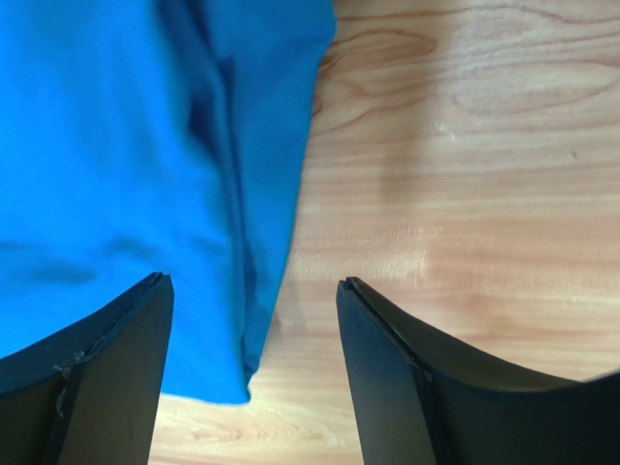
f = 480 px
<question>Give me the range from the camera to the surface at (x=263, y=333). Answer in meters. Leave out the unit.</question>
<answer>0.215</answer>
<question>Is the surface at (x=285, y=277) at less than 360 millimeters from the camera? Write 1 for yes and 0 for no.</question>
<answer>1</answer>
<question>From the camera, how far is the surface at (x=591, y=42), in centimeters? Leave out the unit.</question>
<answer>13.8</answer>
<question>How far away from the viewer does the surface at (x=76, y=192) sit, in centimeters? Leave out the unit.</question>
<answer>16.7</answer>
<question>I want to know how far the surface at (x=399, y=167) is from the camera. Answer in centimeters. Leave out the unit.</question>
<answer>16.6</answer>
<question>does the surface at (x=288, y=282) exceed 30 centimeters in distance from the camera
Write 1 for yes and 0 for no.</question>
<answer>0</answer>
